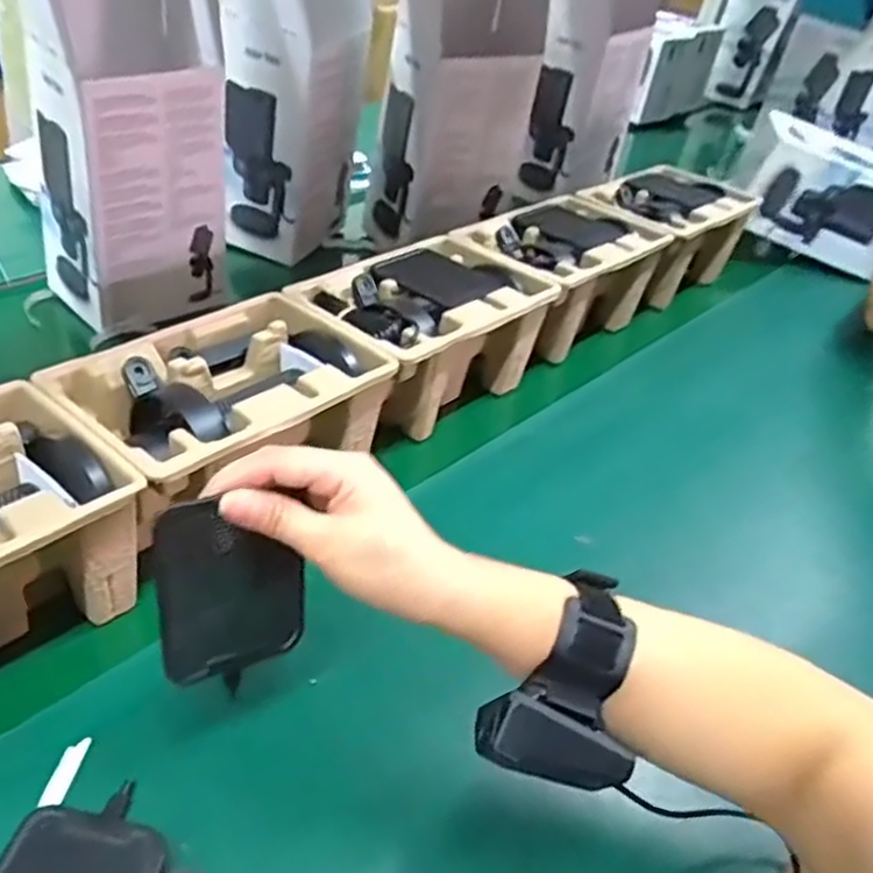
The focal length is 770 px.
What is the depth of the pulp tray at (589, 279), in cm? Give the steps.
Endpoints: (539, 334), (671, 240)
Real size ≈ 17.9 cm
Size in the image = √((671 - 539)² + (334 - 240)²) = 162 px
Distance from the camera = focal length · real size / size in the image = 770 · 17.9 / 162 = 85.1 cm
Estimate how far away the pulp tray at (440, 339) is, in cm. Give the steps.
Endpoints: (286, 292), (561, 289)
Real size ≈ 25.8 cm
Size in the image = √((561 - 286)² + (292 - 289)²) = 275 px
Distance from the camera = focal length · real size / size in the image = 770 · 25.8 / 275 = 72.2 cm
